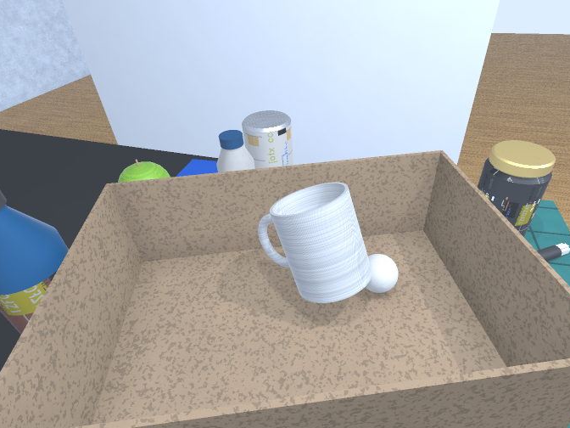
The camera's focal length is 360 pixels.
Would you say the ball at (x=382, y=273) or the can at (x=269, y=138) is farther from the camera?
The can.
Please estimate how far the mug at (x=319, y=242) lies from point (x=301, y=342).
Close to 11.1 centimeters.
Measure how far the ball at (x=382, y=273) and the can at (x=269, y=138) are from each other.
approx 25.5 centimeters
